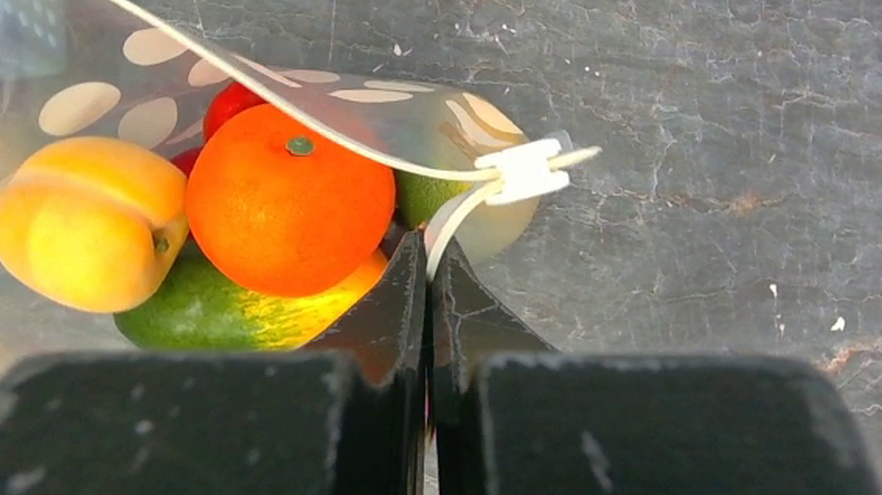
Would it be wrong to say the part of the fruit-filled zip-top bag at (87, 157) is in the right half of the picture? yes
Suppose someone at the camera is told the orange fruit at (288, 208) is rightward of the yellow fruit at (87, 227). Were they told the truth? yes
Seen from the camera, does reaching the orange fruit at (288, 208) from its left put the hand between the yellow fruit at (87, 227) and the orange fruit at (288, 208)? yes
